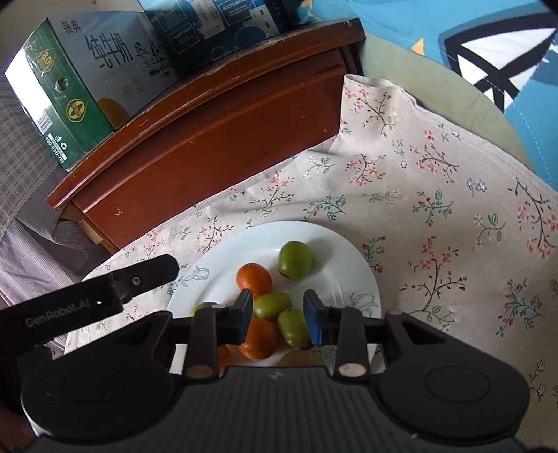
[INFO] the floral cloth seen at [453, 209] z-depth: 0.20 m
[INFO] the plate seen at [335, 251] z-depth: 0.22 m
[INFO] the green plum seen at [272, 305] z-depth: 0.20 m
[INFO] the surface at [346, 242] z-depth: 0.22 m
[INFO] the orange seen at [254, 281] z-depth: 0.21 m
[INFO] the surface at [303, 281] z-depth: 0.22 m
